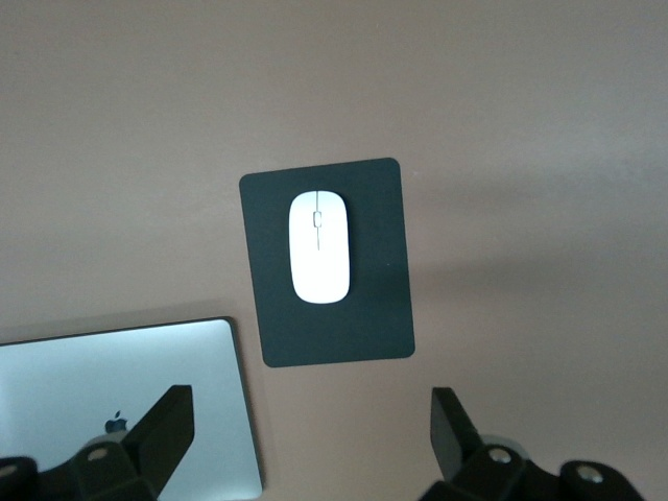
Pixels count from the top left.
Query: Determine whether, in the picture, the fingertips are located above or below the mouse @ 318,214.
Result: below
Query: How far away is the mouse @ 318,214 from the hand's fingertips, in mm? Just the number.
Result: 254
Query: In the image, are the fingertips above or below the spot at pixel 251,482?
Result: above
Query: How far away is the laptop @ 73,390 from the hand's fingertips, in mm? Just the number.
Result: 414
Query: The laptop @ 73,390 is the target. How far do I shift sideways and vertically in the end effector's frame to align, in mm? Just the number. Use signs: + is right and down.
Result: [-286, 115]
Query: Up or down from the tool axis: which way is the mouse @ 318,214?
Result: up
